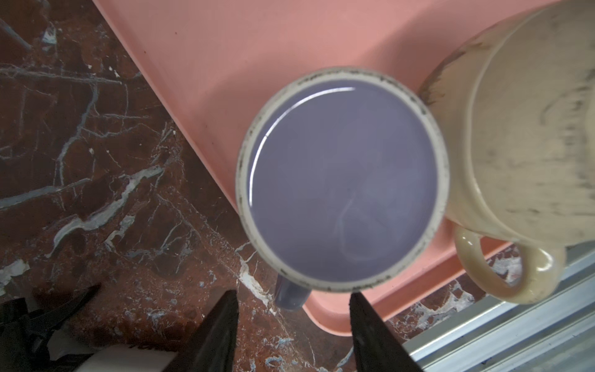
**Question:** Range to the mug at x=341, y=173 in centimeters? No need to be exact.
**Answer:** 7

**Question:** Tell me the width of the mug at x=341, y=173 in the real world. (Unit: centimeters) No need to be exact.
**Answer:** 7

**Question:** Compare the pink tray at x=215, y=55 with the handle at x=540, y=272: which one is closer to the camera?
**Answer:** handle

